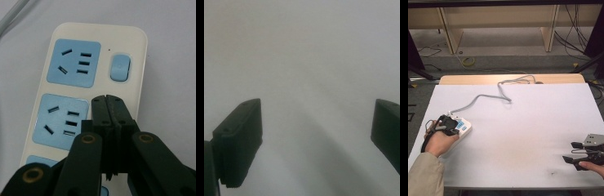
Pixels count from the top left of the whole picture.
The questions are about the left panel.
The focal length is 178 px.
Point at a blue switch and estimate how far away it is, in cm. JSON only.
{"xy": [120, 68], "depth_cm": 11.6}
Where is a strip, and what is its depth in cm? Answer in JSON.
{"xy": [98, 37], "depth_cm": 12.5}
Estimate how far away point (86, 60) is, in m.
0.12
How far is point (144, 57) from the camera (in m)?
0.12
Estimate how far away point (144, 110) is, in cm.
13.7
